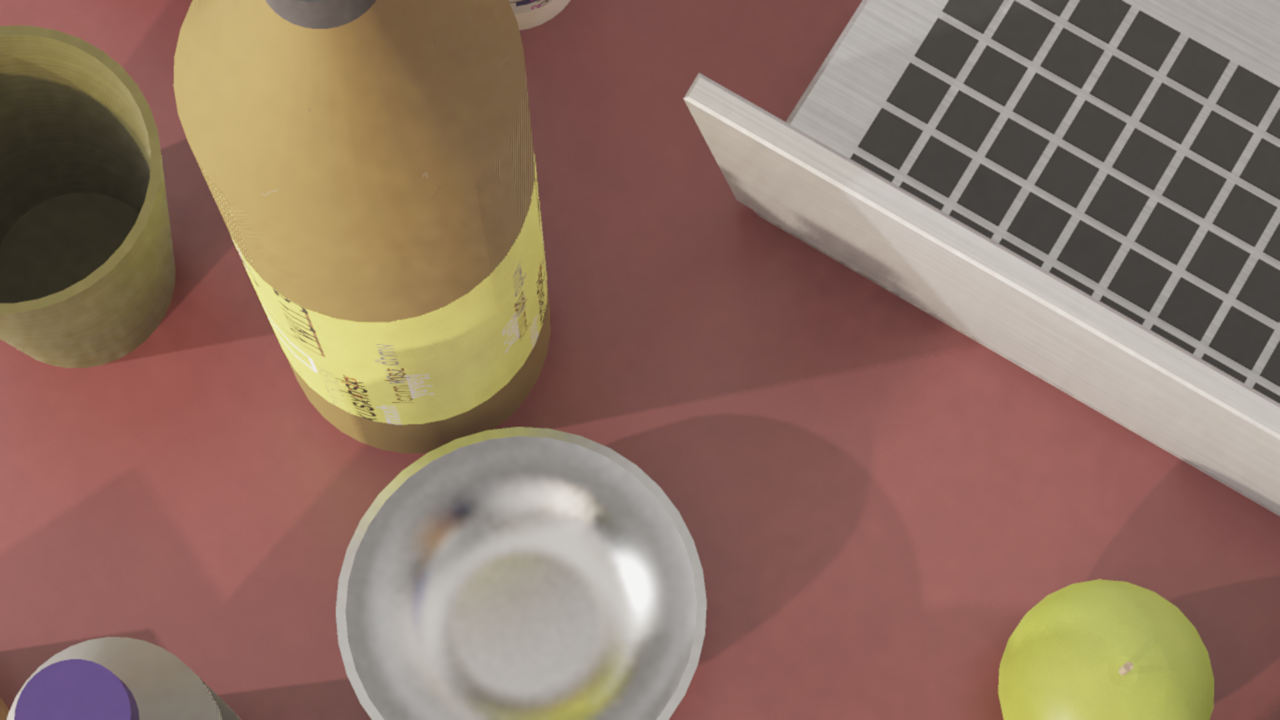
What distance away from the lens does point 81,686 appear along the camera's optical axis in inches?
27.70

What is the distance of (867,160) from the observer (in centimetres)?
91.3

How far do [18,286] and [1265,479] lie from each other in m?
0.409

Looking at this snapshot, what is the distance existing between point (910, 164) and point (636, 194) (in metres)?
0.093

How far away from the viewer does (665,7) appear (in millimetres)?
940

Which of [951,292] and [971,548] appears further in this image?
[971,548]

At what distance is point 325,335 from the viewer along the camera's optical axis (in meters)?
0.771

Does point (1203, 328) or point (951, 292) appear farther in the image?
point (1203, 328)

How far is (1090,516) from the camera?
2.931 ft

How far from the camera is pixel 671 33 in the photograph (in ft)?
3.076

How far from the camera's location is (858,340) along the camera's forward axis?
0.909 m

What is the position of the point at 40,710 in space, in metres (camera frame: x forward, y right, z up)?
(0.702, -0.154, -0.090)

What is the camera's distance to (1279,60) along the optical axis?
3.027 ft

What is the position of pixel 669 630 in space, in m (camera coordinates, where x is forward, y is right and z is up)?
(0.866, 0.009, -0.086)

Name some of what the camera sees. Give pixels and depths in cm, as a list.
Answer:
- bowl [521, 587]: 88.2 cm

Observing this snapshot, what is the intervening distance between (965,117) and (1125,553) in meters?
0.155

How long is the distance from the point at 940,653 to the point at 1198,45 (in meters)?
0.225
